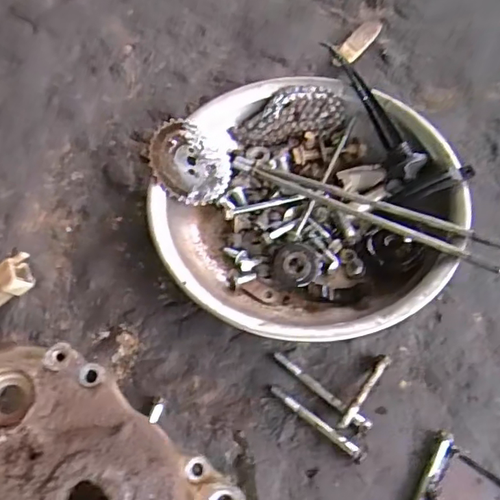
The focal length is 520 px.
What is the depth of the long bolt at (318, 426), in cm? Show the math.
Edges: (270, 385), (363, 459)
Physical size ~ 7.0 cm
Size in the image = sqrt((363 - 270)**2 + (459 - 385)**2) = 119 px
Distance from the camera = focal length * physical size / size in the image = 520 * 7.0 / 119 = 30.6 cm
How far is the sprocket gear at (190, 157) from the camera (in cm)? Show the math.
Edges: (151, 136), (225, 191)
Physical size ~ 6.6 cm
Size in the image = sqrt((225 - 151)**2 + (191 - 136)**2) = 92 px
Distance from the camera = focal length * physical size / size in the image = 520 * 6.6 / 92 = 37.3 cm
